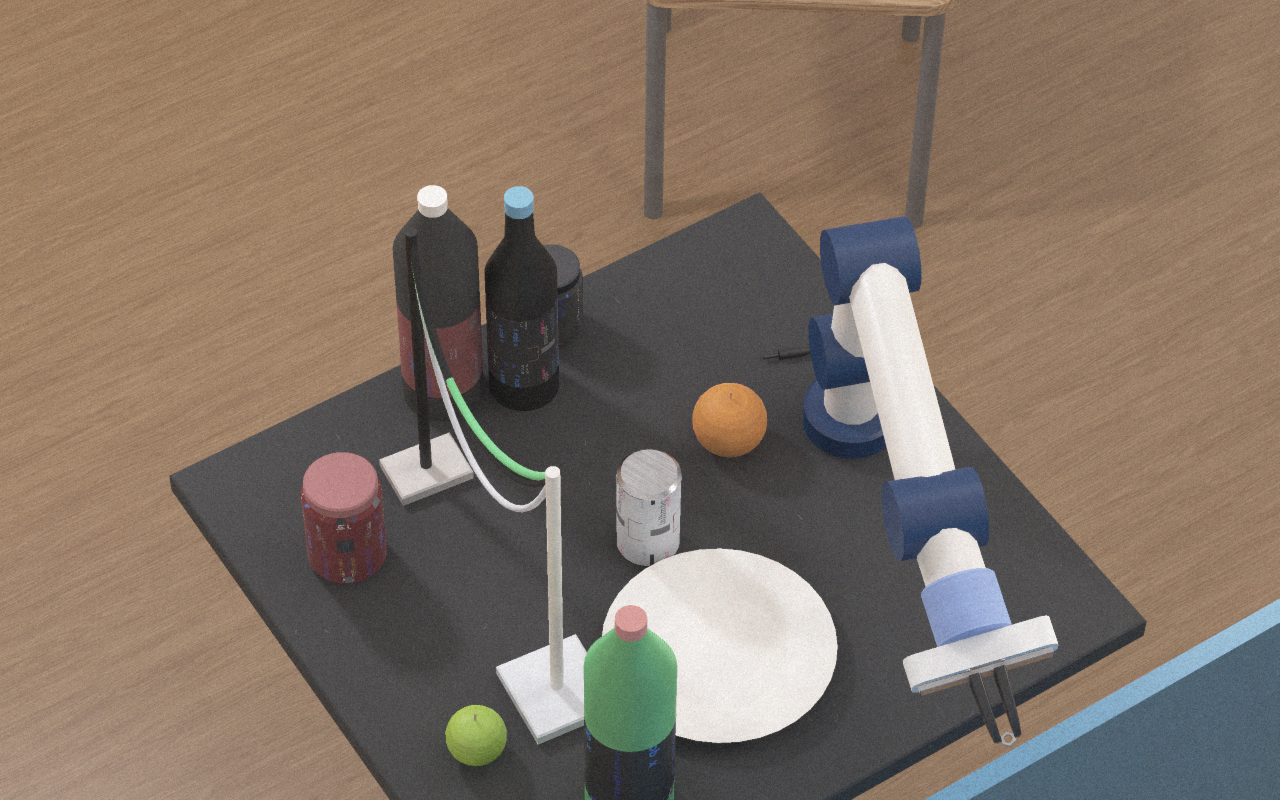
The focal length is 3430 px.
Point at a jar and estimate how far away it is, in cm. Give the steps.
Position in the image: (343, 518)
Endpoints: (337, 453), (349, 582)
Size in the image = √((349 - 337)² + (582 - 453)²) = 130 px
Physical size ≈ 14.0 cm
Distance = focal length · physical size / size in the image = 3430 · 14.0 / 130 = 369.4 cm
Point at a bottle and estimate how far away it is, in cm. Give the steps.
Position in the image: (630, 712)
Endpoints: (584, 702), (676, 702)
Size in the image = 676 - 584 = 92 px
Physical size ≈ 8.6 cm
Distance = focal length · physical size / size in the image = 3430 · 8.6 / 92 = 320.6 cm
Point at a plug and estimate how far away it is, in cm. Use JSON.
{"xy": [790, 353], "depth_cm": 374.2}
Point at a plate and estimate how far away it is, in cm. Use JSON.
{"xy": [736, 640], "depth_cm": 350.9}
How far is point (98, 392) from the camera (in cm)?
478.5
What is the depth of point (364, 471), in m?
3.487
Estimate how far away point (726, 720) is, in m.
3.440
